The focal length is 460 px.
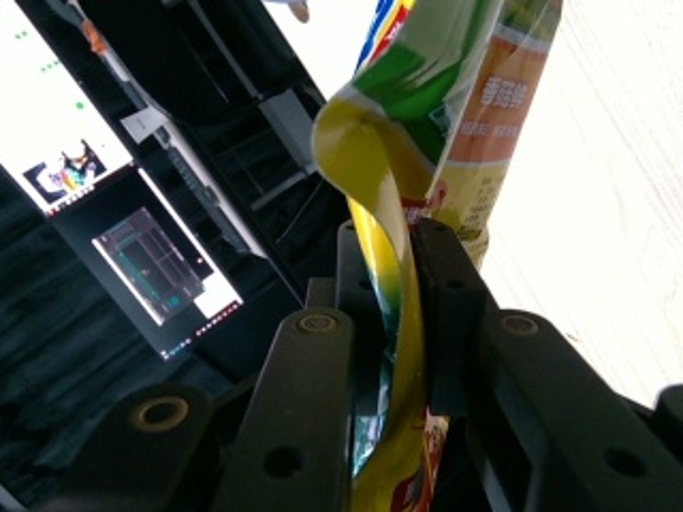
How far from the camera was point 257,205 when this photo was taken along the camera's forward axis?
1.826m

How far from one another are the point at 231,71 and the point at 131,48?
251mm

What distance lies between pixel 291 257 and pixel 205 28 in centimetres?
96.6

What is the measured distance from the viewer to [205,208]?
1.783 meters

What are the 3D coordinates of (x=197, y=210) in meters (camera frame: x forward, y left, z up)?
(1.835, 0.560, 0.179)

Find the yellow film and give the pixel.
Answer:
(389, 214)

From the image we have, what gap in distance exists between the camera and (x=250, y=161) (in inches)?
80.66

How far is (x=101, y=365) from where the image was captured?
2.093 metres

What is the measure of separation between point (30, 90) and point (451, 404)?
6.246ft

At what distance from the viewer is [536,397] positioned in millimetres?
58

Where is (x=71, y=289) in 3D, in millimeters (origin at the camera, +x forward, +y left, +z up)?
(2027, 1154, -142)

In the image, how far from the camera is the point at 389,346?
0.277ft

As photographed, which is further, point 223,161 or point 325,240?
point 325,240

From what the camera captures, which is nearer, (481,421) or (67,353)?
(481,421)

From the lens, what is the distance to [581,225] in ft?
1.137

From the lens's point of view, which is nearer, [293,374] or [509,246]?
[293,374]

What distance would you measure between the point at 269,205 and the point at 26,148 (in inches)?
34.20

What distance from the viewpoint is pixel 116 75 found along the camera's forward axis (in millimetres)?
1403
